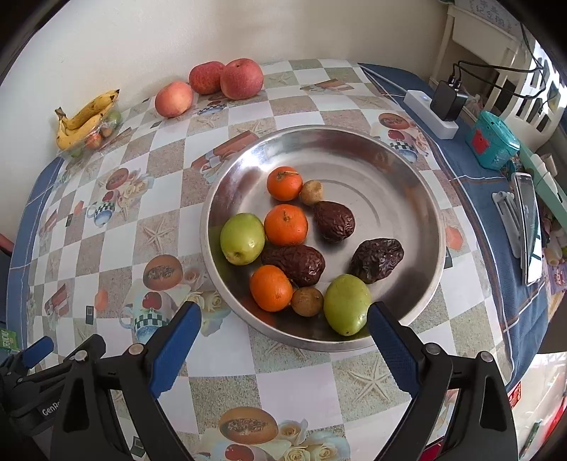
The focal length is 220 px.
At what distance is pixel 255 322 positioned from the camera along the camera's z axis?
15.2cm

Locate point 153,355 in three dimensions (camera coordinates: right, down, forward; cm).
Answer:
(-4.8, 4.2, 6.4)

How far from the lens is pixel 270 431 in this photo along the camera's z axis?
5.41 inches

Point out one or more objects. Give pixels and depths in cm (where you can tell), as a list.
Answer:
- white power strip [430, 113]: 25.7 cm
- phone [529, 231]
- steel bowl [400, 170]: 20.7 cm
- teal box [494, 143]

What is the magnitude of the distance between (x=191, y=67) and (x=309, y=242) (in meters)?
0.48

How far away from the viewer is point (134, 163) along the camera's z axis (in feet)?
0.89

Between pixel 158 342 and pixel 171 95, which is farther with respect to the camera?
pixel 171 95

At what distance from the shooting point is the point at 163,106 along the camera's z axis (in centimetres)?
27.9

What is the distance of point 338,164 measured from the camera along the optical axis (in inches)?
9.39

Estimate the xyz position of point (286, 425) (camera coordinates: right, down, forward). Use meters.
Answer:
(0.003, 0.157, 0.140)

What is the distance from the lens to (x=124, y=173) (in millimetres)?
267

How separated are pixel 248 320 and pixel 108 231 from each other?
24.4cm

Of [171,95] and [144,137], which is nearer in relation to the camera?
[171,95]

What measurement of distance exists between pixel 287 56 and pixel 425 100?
0.31 meters

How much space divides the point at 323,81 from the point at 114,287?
0.48 m

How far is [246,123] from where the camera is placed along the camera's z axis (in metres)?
0.27

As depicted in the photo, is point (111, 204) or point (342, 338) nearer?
point (342, 338)

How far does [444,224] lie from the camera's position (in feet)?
0.67
